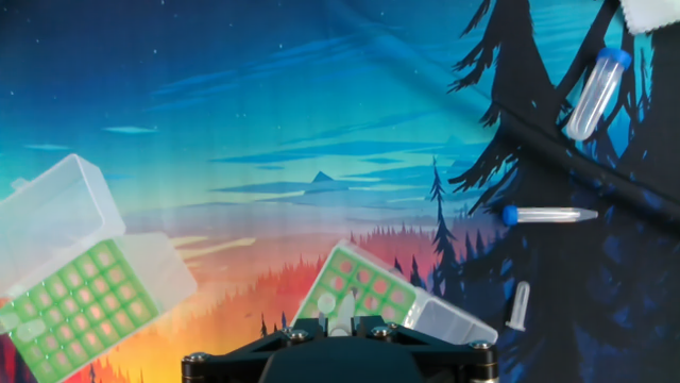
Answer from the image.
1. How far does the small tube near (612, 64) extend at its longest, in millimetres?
I make the small tube near (612, 64) about 107 millimetres.
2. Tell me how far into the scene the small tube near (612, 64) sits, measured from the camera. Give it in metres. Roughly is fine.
Looks like 0.53 metres.
